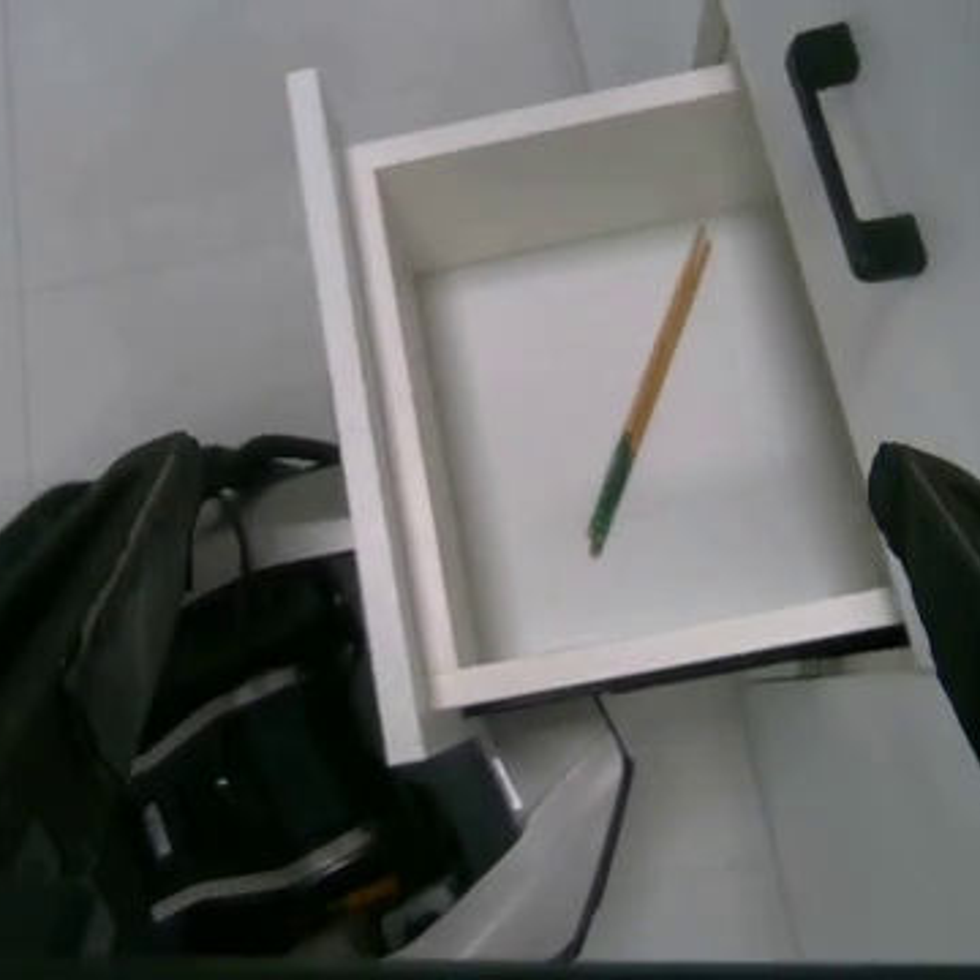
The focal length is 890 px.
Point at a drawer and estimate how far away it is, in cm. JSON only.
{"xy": [499, 227], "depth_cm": 59.3}
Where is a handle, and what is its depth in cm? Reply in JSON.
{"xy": [880, 240], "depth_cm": 30.5}
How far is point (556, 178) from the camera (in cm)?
55.1
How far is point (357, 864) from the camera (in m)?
0.75
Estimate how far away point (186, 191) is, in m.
1.11
